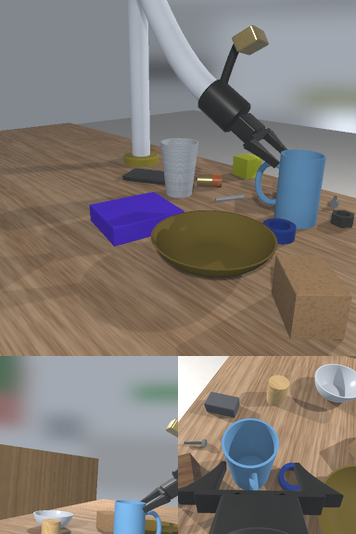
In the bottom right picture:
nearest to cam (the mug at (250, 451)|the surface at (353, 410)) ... The mug at (250, 451).
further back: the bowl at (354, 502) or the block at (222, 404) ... The block.
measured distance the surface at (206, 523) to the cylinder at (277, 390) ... 272 mm.
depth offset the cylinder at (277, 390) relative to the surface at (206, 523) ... 86 mm.
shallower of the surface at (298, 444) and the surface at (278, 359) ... The surface at (298, 444).
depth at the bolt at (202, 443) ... 275 mm.
